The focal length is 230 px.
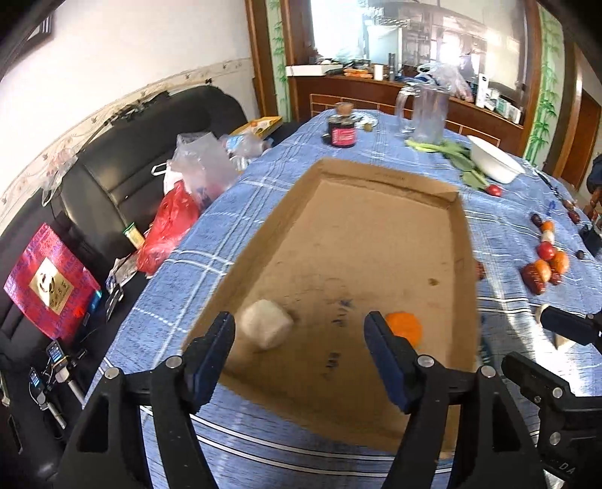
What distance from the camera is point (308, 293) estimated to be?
0.209 metres

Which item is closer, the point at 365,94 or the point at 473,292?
the point at 473,292

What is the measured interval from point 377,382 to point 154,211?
0.988 metres

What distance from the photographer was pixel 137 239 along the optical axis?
75.3cm

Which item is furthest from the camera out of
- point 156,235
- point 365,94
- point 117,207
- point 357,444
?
point 365,94

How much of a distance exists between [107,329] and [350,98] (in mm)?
1367

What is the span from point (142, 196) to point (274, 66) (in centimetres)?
112.3

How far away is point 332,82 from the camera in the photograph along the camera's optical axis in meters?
0.904

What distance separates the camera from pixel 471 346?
131 mm

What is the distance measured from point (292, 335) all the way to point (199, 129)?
112.2 centimetres

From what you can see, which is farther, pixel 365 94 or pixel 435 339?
pixel 365 94

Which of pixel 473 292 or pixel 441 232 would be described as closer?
pixel 473 292

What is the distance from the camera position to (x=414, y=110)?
15.12 inches

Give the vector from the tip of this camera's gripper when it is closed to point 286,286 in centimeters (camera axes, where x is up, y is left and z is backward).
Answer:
(0.3, 1.2, -8.5)

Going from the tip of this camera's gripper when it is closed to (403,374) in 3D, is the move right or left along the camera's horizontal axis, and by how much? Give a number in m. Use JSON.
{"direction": "right", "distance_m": 0.037}

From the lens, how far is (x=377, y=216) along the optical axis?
27.4 centimetres

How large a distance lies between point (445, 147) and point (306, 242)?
405 millimetres

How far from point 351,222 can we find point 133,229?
858mm

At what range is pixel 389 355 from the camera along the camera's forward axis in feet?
0.261

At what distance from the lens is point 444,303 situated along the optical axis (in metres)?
0.188

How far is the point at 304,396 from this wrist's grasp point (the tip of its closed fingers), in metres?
0.074

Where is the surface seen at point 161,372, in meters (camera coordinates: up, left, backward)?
(-0.042, 0.049, -0.063)

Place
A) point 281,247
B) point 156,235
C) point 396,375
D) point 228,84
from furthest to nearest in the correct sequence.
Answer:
point 228,84
point 156,235
point 281,247
point 396,375

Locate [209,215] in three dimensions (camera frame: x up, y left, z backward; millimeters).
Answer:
(50, 120, -289)

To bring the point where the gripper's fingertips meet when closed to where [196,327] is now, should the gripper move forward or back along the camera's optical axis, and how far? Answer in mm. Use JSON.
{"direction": "forward", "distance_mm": 27}

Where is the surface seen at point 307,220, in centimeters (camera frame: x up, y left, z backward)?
(3.9, -0.9, -27.7)

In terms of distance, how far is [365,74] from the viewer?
2.628 feet
